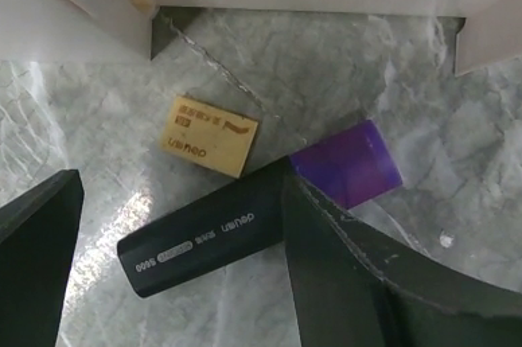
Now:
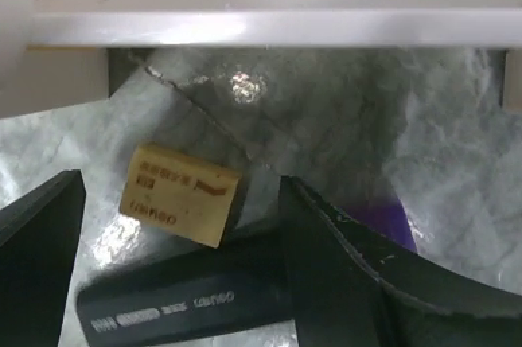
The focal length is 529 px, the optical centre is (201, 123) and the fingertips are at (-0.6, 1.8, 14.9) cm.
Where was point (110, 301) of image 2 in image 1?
[152, 243]
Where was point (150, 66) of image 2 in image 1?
[186, 36]
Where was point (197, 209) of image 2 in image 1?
[224, 144]
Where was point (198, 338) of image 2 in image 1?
[214, 269]
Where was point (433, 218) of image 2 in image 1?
[406, 159]
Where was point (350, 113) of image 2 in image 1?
[343, 77]
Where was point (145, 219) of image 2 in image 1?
[180, 153]
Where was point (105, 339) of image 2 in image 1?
[144, 281]
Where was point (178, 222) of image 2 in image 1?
[207, 155]
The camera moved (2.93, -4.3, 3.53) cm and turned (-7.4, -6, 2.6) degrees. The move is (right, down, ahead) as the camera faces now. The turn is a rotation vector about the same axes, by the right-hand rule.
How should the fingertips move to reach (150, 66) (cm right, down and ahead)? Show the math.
Same point in image 1: (186, 36)
Lens distortion: small
With the camera's turn undone = (186, 36) rotated by (7.4, 6, -2.6) degrees = (236, -37)
Parallax in y = -37 - 66 = -103 px
Pixels from centre = -37 - 123 = -160 px
Depth = (focal length * move down - pixels from centre * move ahead) / parallax = (529 * (-4.3) - (-160) * 3.53) / (-103) = (-2274.7 - (-564.8)) / (-103) = -1709.9 / (-103) = 16.6 cm
Right of the camera = (x - centre x) * depth / focal length = (150 - 201) * 16.6 / 529 = -1.6 cm
Down from the camera = (y - centre y) * depth / focal length = (66 - 123) * 16.6 / 529 = -1.8 cm
From the fingertips = (right, down, depth) - fingertips = (-1.6, -1.8, 16.6) - (-0.6, 1.8, 14.9) = (-1.0, -3.6, 1.7) cm
Between the fingers? no
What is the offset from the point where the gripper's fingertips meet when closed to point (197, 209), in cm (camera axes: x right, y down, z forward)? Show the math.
Same point in image 1: (224, 144)
Lens distortion: small
With the camera's turn undone = (224, 144) rotated by (7.4, 6, -2.6) degrees = (280, 73)
Parallax in y = 73 - 209 = -136 px
Pixels from centre = 73 - 123 = -50 px
Depth = (focal length * move down - pixels from centre * move ahead) / parallax = (529 * (-4.3) - (-50) * 3.53) / (-136) = (-2274.7 - (-176.5)) / (-136) = -2098.2 / (-136) = 15.4 cm
Right of the camera = (x - centre x) * depth / focal length = (197 - 201) * 15.4 / 529 = -0.1 cm
Down from the camera = (y - centre y) * depth / focal length = (209 - 123) * 15.4 / 529 = 2.5 cm
From the fingertips = (right, down, depth) - fingertips = (-0.1, 2.5, 15.4) - (-0.6, 1.8, 14.9) = (0.5, 0.7, 0.5) cm
Between the fingers? yes
